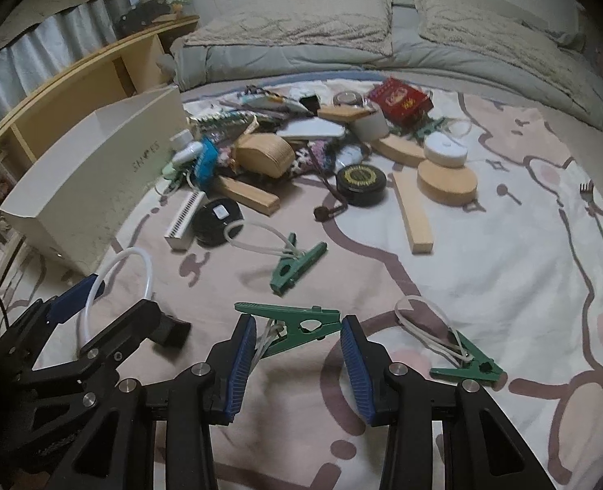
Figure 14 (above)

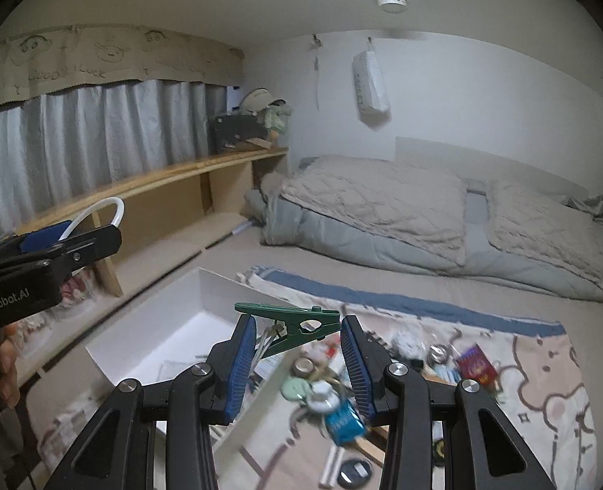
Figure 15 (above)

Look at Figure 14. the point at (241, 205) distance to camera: 25.3 cm
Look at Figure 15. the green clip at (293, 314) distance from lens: 11.6 cm
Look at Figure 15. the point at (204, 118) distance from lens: 108.0 cm
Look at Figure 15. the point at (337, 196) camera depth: 87.1 cm
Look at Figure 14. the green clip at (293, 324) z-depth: 11.4 cm
